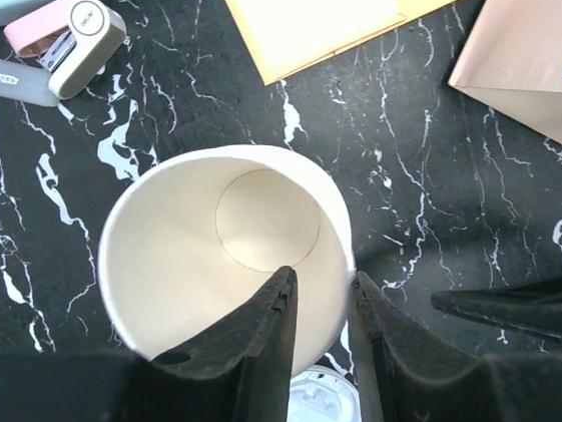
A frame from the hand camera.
Question: Let me know the depth of the spot at pixel 252,75. Answer in a sentence.
Answer: Relative to the camera, the spot at pixel 252,75 sits at a depth of 311 mm.

Question: Is the spot at pixel 446,122 out past 130 mm from the camera?
Answer: Yes.

Question: Determine the additional camera distance of the spot at pixel 52,189 over the spot at pixel 240,357. Answer in a sentence.
Answer: Seen from the camera, the spot at pixel 52,189 lies further off than the spot at pixel 240,357 by about 258 mm.

